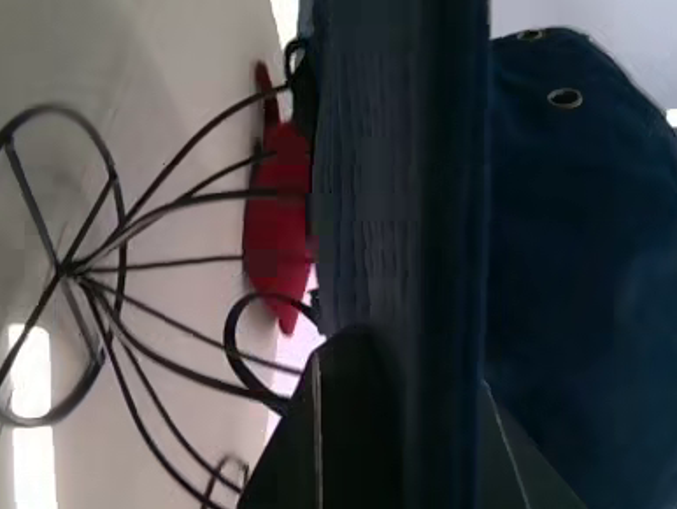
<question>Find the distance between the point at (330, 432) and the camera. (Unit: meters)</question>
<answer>0.070 meters.</answer>
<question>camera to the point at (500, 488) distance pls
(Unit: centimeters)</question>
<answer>Approximately 6.7 centimeters.</answer>
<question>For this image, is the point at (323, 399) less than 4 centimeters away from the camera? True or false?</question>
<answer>false</answer>
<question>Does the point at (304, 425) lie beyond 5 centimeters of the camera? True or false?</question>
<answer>true</answer>
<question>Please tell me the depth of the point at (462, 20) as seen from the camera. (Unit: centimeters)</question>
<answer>Depth: 5.9 centimeters.</answer>
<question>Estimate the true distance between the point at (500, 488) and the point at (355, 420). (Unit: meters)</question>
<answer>I'd say 0.015 meters.</answer>
